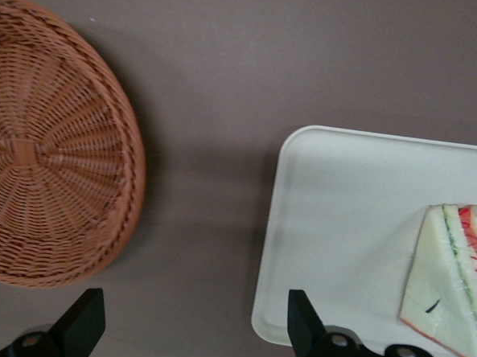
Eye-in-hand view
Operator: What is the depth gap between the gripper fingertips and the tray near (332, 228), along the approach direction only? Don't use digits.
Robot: seven inches
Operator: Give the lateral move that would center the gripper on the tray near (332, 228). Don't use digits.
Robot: right: five inches
